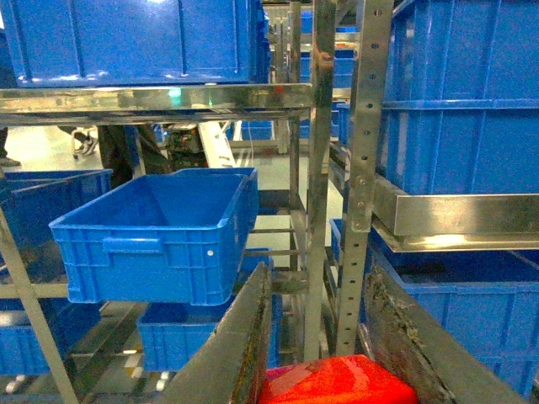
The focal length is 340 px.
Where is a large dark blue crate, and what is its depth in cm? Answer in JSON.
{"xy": [482, 295], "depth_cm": 72.1}
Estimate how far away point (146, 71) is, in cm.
61.5
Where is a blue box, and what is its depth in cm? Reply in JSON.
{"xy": [453, 50], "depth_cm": 51.7}
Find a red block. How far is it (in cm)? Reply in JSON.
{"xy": [347, 379], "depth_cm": 7.2}
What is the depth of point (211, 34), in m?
0.595
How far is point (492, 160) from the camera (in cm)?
55.3
